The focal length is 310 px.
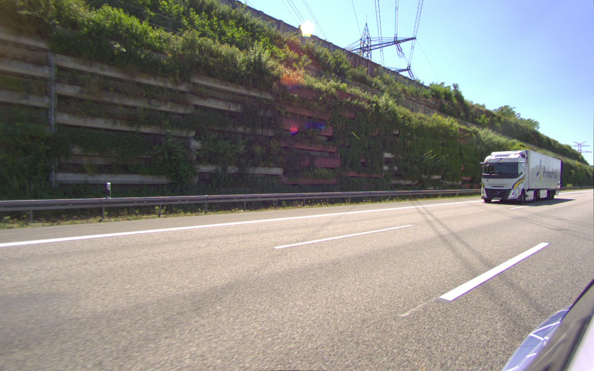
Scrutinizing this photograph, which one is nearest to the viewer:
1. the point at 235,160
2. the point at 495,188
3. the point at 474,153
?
the point at 235,160

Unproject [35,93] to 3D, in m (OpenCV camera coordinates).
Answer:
(-10.45, -3.44, 12.45)

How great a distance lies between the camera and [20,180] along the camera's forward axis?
38.1 feet

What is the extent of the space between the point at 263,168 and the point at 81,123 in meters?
9.66

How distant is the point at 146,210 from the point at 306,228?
780 centimetres

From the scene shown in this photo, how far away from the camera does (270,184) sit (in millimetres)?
19351

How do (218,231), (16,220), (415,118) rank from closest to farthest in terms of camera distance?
1. (218,231)
2. (16,220)
3. (415,118)

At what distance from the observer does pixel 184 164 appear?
15.9 metres

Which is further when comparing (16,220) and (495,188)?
(495,188)

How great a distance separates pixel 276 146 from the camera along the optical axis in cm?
1975

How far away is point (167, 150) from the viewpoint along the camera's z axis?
14953mm

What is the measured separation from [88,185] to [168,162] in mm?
3543

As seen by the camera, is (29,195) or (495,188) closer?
(29,195)

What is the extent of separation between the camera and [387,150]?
28925 millimetres

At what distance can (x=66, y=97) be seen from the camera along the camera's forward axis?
13667 millimetres

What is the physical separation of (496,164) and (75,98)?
2838 cm

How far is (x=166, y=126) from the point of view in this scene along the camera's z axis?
15.4 metres

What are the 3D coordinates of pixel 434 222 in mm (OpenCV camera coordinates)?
(5111, 1406, 11092)

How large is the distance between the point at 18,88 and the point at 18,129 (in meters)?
1.91

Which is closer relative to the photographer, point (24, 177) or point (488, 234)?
point (488, 234)

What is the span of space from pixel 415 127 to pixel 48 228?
32.1m

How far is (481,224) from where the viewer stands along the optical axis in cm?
1076

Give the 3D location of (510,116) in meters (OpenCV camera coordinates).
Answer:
(53.63, -15.52, 75.79)
